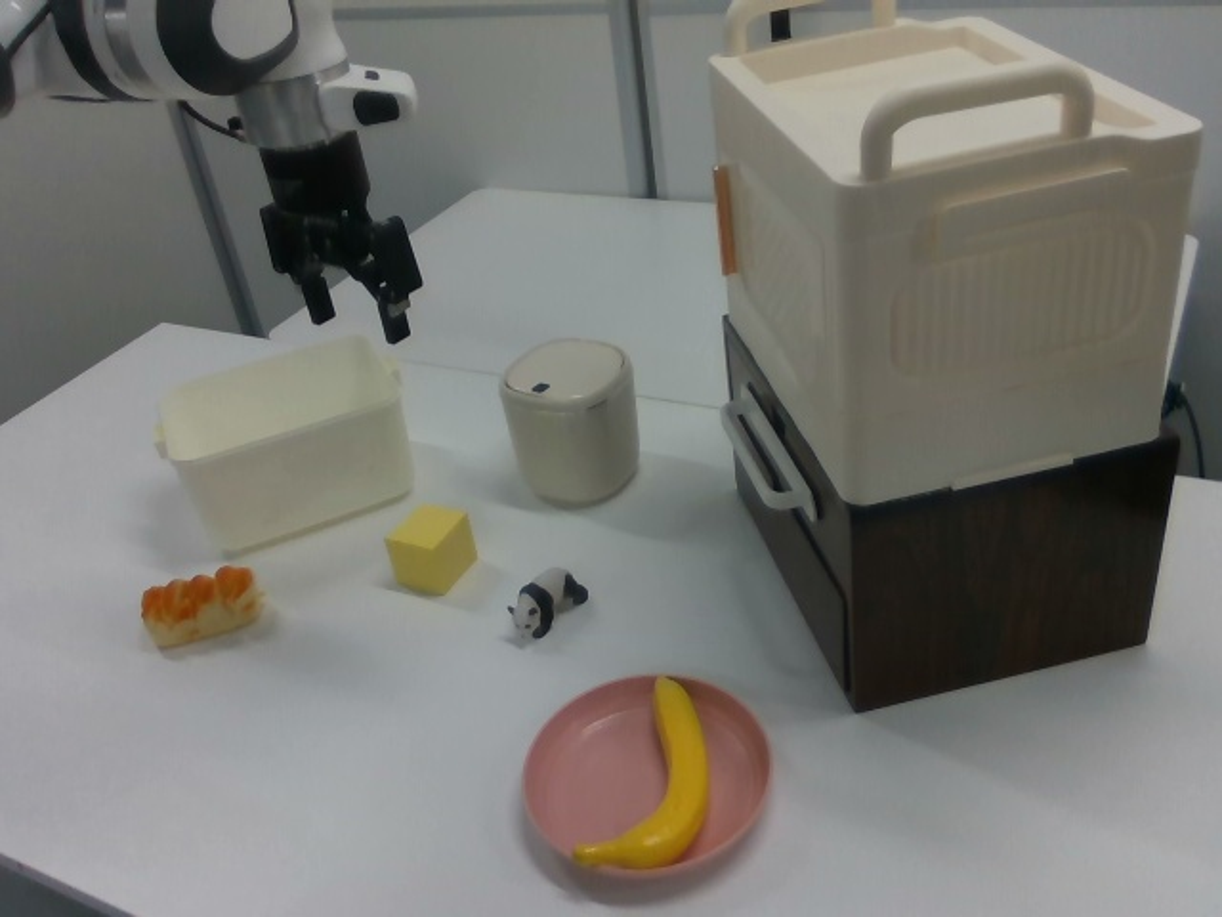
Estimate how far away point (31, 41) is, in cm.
75.2
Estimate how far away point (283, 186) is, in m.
0.873
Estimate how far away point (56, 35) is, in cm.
75.2
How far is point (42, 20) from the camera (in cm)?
75.1
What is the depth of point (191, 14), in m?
0.717
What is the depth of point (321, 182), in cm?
86.8
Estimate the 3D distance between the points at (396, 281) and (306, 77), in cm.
16.0
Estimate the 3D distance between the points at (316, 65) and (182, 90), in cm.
11.0
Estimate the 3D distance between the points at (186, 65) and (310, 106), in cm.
11.6
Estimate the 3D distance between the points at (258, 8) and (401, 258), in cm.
21.0
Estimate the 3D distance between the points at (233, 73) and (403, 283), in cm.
20.7
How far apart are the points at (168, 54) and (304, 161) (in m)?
0.147
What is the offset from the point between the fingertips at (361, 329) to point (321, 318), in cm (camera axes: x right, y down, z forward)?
-3.8, -1.2, 1.9
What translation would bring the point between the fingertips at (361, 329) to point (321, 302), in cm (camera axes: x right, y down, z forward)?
-3.7, -2.4, 1.5
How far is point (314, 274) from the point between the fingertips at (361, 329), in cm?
6.2
